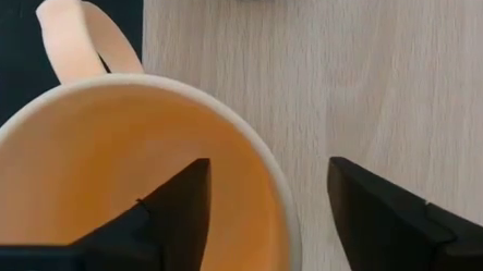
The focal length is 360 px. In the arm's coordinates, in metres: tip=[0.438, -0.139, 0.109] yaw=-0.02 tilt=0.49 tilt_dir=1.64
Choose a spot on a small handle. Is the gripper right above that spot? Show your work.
Small handle: at (84, 38)
Going straight down, the gripper lands at: (265, 168)
Offset right in the image ≈ -0.055 m
Offset up in the image ≈ 0.038 m
Image right, in the arm's axes = (cos(yaw), sin(yaw)) = (cos(-0.02), sin(-0.02)) = (1.000, -0.020)
Image up, in the arm's axes = (-sin(yaw), cos(yaw)) = (0.020, 1.000)
Move = offset right × image right + offset up × image up = -0.055 × (1.000, -0.020) + 0.038 × (0.020, 1.000) = (-0.054, 0.039) m
Target = tip + move = (0.438, -0.139) + (-0.054, 0.039) = (0.384, -0.100) m
Distance to move = √((-0.054)² + 0.039²) = 0.067 m
Lined up (within 0.02 m)? 0.067 ≥ 0.02, so no
